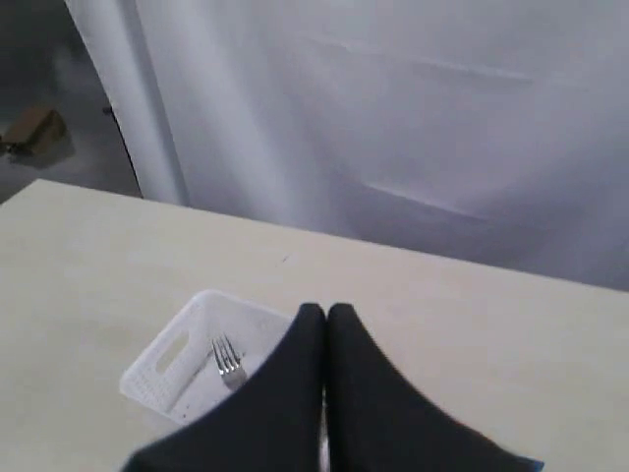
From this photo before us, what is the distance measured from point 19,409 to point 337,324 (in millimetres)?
614

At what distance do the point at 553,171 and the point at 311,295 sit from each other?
49.2cm

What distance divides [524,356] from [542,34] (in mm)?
478

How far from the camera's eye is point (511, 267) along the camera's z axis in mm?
996

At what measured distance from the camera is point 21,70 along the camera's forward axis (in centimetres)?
363.8

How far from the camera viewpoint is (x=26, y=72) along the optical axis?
11.796ft

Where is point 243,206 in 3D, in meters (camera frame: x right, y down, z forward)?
(-0.159, -0.021, 1.096)

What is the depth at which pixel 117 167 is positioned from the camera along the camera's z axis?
2.484m

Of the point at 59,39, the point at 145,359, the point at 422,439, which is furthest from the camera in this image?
the point at 59,39

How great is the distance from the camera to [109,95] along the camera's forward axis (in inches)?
40.55

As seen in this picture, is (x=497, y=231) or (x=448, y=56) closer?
(x=448, y=56)

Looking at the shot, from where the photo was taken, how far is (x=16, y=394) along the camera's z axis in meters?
0.583

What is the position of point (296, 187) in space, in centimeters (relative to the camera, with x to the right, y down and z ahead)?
(-3.8, -6.5, 108.4)

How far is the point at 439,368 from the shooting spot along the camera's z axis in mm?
568

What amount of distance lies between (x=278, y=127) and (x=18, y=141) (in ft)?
7.326

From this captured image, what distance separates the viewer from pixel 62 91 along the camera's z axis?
3271 millimetres

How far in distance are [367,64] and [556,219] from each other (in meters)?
0.447

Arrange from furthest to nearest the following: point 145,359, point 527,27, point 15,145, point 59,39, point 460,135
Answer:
point 59,39 → point 15,145 → point 460,135 → point 527,27 → point 145,359

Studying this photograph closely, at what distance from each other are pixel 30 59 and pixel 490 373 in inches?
168.55

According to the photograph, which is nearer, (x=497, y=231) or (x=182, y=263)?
(x=182, y=263)

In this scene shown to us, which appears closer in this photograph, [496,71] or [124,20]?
[496,71]

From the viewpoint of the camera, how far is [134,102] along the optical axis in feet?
3.302

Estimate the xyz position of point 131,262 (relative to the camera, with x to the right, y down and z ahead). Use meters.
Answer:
(-0.283, 0.071, 0.757)
